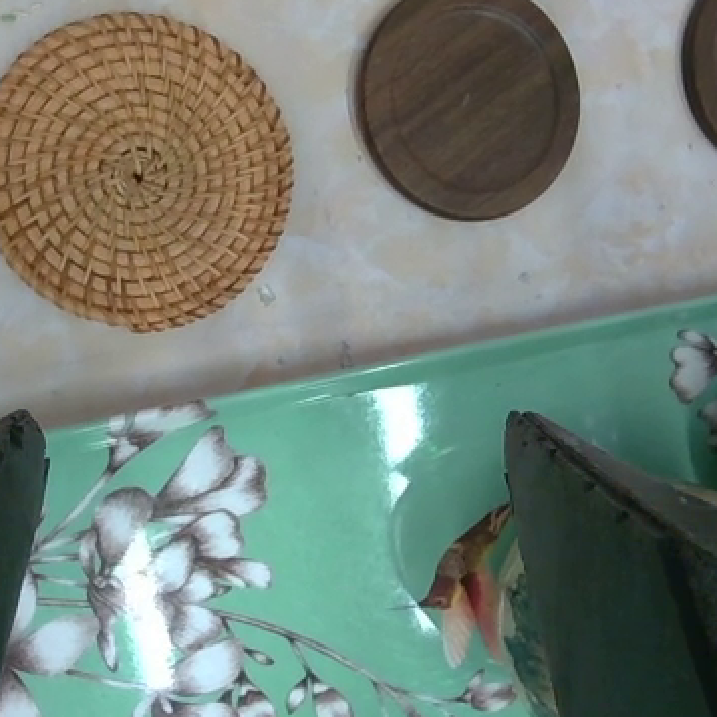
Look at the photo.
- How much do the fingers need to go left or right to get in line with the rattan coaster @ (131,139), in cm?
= left by 4.9
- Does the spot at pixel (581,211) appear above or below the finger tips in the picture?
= above
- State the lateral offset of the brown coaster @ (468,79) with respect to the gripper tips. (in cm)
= right by 7.1
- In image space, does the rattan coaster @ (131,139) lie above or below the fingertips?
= above
